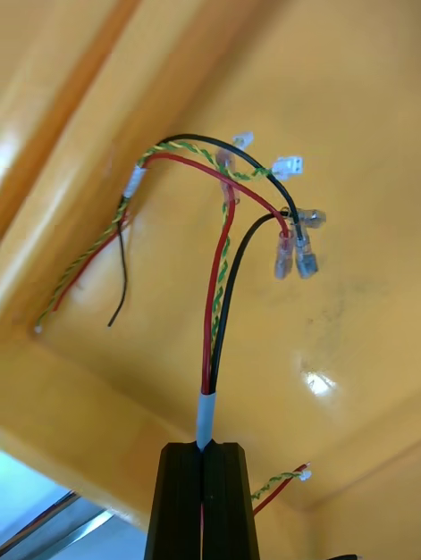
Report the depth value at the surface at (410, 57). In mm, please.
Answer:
160 mm.
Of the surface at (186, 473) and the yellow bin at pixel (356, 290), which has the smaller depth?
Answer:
The surface at (186, 473).
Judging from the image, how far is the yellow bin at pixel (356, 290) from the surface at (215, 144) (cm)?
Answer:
12 cm.
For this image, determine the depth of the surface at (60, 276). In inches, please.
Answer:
8 in.
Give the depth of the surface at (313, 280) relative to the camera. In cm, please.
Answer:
21 cm.
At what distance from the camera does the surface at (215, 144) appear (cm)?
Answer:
18 cm.
